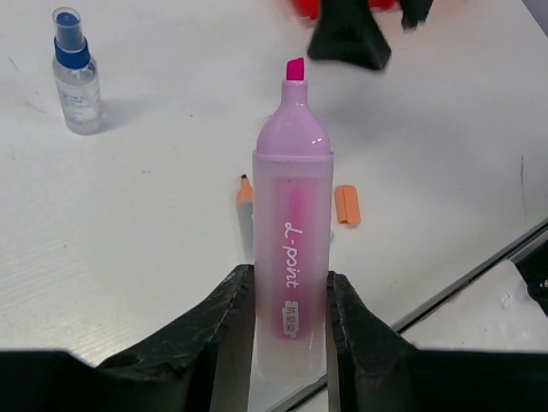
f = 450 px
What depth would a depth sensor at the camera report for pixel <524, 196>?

555 millimeters

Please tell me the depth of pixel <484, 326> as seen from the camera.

462 millimeters

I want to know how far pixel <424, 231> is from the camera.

490 millimeters

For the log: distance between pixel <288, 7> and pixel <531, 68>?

385 millimeters

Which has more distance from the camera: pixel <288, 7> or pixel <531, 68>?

pixel <531, 68>

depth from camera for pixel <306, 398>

388 millimeters

